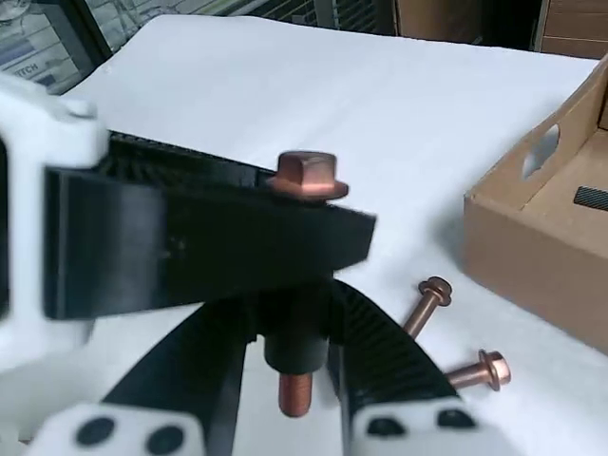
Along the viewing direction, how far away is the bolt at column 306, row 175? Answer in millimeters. 98
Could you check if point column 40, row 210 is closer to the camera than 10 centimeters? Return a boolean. True
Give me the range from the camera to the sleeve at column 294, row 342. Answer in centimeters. 12.5
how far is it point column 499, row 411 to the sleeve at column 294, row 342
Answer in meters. 0.144
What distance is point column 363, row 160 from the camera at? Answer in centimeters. 39.1
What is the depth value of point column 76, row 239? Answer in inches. 2.7
